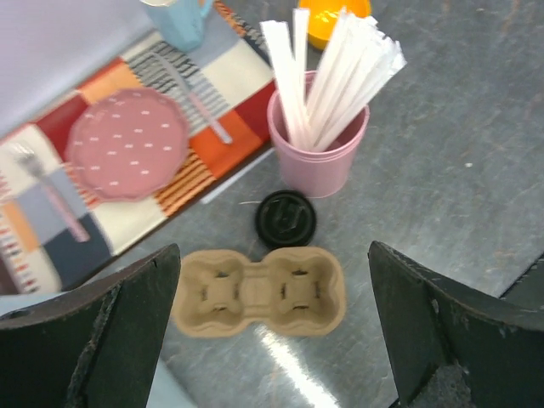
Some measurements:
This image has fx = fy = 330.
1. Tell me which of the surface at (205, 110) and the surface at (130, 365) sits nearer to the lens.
the surface at (130, 365)
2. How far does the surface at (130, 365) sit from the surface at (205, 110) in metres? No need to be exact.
0.49 m
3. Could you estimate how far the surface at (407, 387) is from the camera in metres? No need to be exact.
0.10 m
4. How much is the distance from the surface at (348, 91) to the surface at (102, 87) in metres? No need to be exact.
0.44 m
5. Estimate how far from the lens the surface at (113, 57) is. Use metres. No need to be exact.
0.59 m
